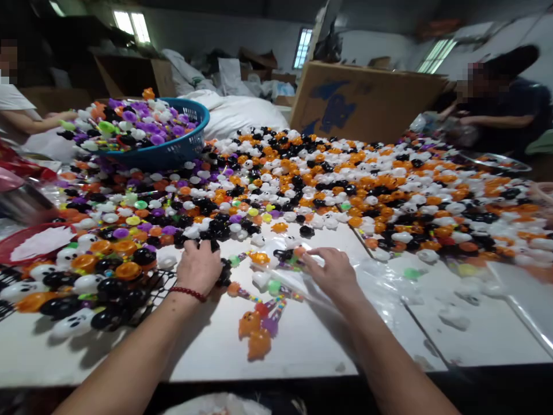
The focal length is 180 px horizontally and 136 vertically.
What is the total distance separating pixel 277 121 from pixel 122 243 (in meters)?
0.899

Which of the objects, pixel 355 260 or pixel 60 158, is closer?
pixel 355 260

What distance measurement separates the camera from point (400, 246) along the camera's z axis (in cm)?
55.3

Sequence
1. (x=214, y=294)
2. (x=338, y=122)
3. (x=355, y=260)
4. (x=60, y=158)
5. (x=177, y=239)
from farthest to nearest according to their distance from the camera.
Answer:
(x=338, y=122)
(x=60, y=158)
(x=355, y=260)
(x=177, y=239)
(x=214, y=294)

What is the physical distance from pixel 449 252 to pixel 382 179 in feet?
1.109

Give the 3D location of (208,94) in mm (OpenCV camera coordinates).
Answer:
(-443, -974, 1137)

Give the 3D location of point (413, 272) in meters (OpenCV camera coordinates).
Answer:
(0.335, 0.216, 0.506)

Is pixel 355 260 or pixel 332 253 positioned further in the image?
pixel 355 260

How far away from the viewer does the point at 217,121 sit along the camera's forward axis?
30.98 inches

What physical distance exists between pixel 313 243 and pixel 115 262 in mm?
454

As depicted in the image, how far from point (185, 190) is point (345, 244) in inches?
19.86

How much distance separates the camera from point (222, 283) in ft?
1.176

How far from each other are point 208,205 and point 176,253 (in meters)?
0.190

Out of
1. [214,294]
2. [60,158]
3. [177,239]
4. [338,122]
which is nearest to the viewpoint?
[214,294]

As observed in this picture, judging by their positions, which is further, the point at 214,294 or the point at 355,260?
the point at 355,260

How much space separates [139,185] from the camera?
46.7cm

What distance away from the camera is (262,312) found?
0.342 meters

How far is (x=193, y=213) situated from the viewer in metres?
0.513

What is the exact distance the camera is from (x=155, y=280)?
0.365 metres

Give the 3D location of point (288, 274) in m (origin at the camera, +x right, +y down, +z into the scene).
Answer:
(0.024, 0.205, 0.424)

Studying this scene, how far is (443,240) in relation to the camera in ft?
1.907

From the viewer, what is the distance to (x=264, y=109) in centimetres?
91.6

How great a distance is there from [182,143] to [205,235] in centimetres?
34.8
